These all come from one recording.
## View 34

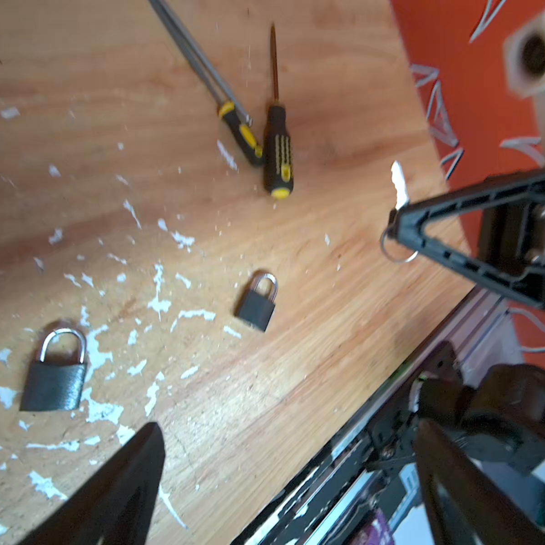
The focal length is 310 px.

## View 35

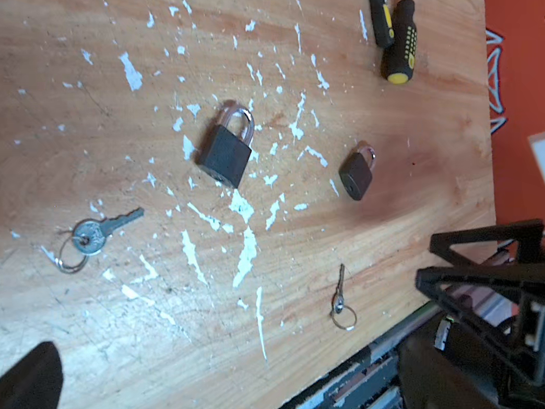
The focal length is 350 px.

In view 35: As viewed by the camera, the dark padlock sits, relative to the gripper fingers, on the right.
